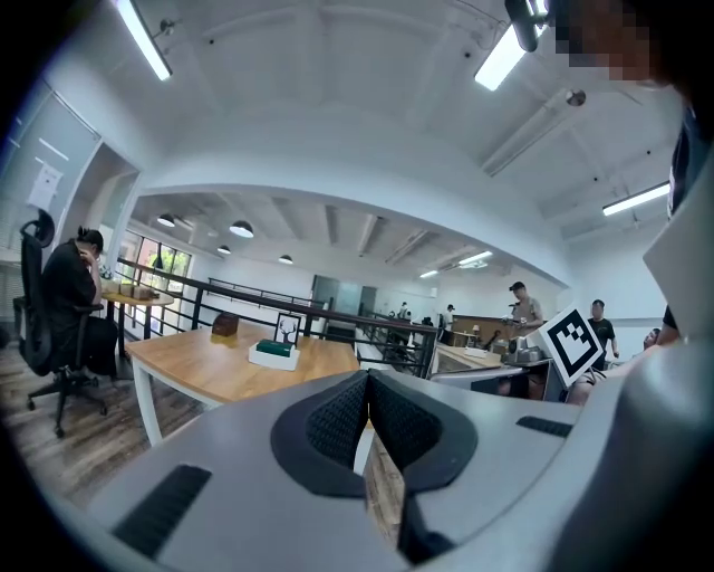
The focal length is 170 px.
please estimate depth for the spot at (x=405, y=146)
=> Roughly 1.85m from the viewpoint.
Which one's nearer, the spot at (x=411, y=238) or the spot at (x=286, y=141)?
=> The spot at (x=286, y=141) is closer to the camera.
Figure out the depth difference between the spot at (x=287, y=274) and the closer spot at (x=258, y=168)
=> Around 3.93m, I think.
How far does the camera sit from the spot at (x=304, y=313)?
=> About 1.52m.
